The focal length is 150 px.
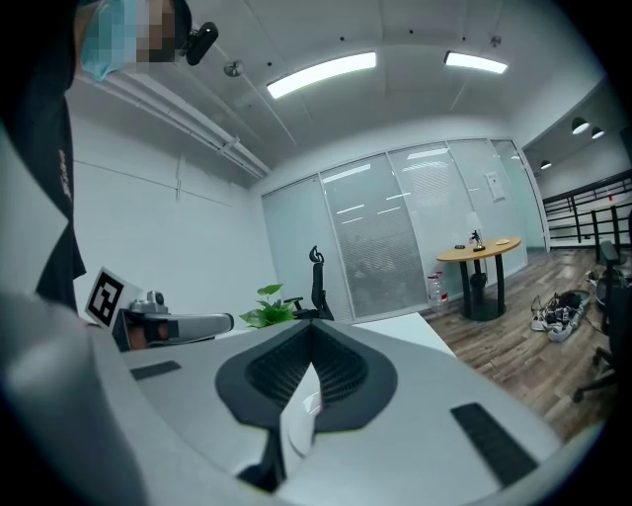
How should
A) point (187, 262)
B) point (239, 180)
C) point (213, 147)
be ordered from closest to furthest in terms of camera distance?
point (187, 262), point (213, 147), point (239, 180)

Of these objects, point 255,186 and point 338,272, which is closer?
point 338,272

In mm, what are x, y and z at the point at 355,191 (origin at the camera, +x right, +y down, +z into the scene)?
(576, -854, 2039)

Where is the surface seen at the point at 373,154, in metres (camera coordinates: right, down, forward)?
(0.870, -1.421, 1.915)

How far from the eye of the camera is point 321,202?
2195mm

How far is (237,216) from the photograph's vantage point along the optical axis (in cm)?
216.5

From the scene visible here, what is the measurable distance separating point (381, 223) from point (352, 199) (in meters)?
0.548

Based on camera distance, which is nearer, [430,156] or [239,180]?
[430,156]

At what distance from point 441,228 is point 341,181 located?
1574 mm

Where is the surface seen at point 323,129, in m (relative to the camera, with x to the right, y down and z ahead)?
(0.140, -2.062, 2.152)

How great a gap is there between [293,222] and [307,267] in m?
0.736

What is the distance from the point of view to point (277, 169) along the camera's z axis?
2.419m

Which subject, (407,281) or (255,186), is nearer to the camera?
(407,281)

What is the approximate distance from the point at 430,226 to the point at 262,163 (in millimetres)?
2717

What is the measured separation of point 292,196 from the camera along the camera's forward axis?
2346mm

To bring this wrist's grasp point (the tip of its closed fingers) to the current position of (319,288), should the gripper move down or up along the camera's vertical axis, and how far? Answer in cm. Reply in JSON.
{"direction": "down", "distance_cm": 32.8}

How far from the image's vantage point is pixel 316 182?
2.221 m

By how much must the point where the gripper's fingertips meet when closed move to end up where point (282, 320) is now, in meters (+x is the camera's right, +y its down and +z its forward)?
(-0.092, 0.163, 0.320)

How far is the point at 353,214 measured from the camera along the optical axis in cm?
205.1

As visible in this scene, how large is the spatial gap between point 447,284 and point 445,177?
1.490 metres

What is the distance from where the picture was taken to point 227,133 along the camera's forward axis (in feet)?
4.578

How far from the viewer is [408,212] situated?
1.797 metres

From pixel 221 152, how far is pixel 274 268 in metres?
1.880

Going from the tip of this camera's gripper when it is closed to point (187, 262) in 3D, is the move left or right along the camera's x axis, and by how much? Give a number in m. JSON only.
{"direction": "left", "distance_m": 1.339}

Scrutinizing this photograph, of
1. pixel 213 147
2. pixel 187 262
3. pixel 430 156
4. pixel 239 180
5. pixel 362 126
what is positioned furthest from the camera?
pixel 239 180

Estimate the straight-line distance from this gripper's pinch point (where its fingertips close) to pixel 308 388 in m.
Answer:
0.296

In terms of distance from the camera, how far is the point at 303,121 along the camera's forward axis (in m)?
2.153
